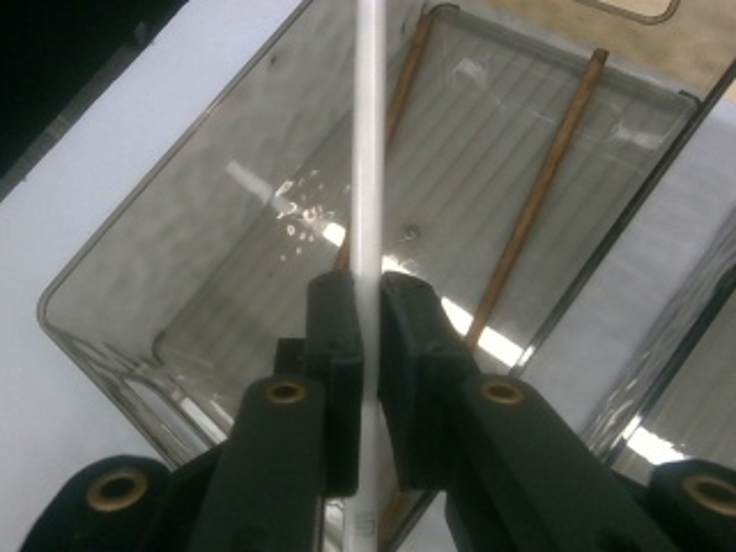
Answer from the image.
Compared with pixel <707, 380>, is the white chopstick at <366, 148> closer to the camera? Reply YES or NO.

YES

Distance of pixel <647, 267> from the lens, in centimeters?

22.4 centimeters

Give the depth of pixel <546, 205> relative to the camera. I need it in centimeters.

23.9 centimeters

